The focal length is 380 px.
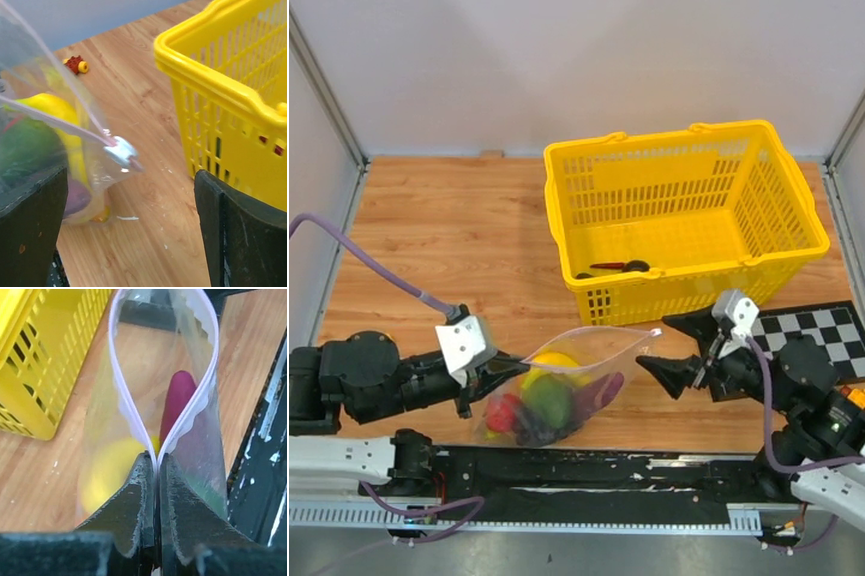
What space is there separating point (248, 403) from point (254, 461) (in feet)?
0.27

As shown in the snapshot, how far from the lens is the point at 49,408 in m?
0.47

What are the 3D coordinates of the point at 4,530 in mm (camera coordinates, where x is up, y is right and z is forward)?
(-119, -170, 481)

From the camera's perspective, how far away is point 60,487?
1.622ft

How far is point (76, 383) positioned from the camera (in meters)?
0.56

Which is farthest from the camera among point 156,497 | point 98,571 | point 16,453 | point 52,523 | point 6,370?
point 16,453

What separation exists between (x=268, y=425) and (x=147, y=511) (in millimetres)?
441

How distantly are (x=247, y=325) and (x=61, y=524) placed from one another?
38.7 centimetres

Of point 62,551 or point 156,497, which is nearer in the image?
point 62,551

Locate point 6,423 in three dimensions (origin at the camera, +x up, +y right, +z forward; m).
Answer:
(0.012, -0.163, 0.466)

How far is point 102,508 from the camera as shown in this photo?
3.65 inches

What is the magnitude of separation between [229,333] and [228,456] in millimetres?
197

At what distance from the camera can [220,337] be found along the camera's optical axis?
564 millimetres

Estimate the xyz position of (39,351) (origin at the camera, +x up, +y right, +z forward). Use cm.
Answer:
(8.4, -10.7, 39.6)

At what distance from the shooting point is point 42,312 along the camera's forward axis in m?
0.38

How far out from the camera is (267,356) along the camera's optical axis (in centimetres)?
54.4

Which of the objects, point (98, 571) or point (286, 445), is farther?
point (286, 445)

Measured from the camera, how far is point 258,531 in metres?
0.45

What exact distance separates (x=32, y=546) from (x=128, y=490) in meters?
0.07

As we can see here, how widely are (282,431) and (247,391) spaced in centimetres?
7.4

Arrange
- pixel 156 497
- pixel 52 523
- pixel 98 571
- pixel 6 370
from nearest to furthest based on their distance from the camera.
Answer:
pixel 98 571
pixel 156 497
pixel 6 370
pixel 52 523

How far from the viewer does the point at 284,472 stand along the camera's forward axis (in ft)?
1.55

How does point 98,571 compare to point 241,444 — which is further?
point 241,444
